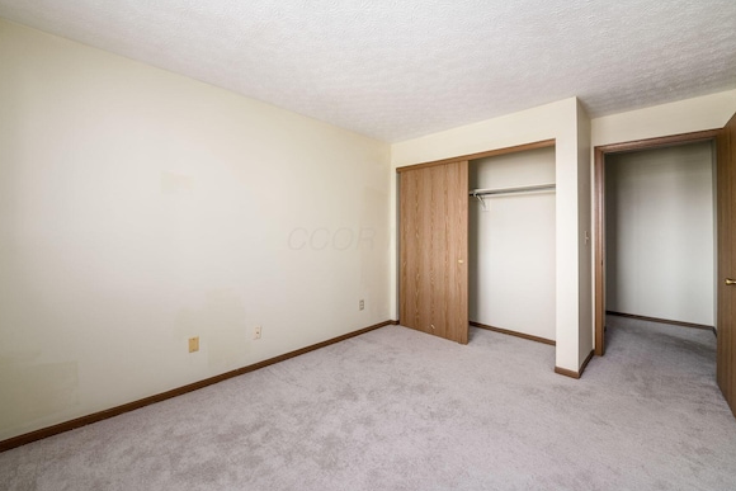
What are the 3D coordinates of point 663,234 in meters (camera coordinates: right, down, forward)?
(4.00, -0.16, 4.19)

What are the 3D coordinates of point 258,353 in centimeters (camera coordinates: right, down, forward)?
(-100, 98, 284)

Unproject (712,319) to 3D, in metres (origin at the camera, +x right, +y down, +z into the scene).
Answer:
(4.29, 0.91, 3.88)

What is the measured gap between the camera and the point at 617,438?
1870 millimetres

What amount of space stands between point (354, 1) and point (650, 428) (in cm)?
303

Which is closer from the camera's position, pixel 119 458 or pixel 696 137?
pixel 119 458

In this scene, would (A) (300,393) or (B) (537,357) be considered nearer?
(A) (300,393)

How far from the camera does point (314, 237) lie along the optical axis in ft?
10.7

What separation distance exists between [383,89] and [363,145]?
1268mm

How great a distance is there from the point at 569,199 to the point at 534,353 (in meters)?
1.58

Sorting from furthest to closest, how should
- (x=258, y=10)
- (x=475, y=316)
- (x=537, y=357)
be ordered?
(x=475, y=316)
(x=537, y=357)
(x=258, y=10)

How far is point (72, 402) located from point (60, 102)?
188cm

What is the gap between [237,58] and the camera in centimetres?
208

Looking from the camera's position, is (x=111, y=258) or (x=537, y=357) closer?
(x=111, y=258)

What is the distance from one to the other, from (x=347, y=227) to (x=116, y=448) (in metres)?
2.57

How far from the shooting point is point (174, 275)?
2.34 meters

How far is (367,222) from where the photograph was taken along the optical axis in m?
3.85

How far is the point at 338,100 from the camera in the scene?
274cm

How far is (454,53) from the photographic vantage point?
1990 mm

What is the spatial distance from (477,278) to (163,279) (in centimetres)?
345

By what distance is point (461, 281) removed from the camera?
11.5 ft

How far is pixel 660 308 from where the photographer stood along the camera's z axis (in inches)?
167

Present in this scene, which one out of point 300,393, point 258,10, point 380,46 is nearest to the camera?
point 258,10
